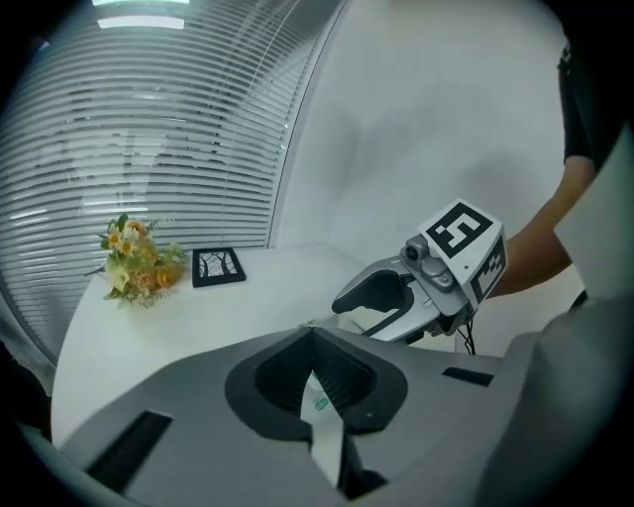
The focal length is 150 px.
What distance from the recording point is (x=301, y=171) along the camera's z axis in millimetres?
485

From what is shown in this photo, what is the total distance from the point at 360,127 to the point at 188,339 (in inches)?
33.55

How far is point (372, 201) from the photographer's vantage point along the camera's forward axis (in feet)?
1.832

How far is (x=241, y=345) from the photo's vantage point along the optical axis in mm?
71

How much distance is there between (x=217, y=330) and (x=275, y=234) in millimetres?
401

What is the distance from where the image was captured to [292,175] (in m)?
0.474

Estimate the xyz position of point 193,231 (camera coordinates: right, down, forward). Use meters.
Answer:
(-0.365, -0.066, 0.370)

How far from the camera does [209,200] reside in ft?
1.195

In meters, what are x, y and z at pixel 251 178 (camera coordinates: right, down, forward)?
(-0.202, -0.232, 0.414)

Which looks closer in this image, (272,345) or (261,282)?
(272,345)

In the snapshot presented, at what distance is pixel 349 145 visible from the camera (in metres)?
0.535

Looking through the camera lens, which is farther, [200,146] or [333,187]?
[333,187]

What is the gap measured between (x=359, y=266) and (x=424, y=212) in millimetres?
314

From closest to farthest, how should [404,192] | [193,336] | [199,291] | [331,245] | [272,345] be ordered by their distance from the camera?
1. [272,345]
2. [193,336]
3. [199,291]
4. [404,192]
5. [331,245]

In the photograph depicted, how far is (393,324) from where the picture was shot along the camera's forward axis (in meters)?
0.128

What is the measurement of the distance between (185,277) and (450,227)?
0.471 metres

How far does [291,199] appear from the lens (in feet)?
1.705

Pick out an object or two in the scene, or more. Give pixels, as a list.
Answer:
- pack [320,406]
- small bouquet [140,263]
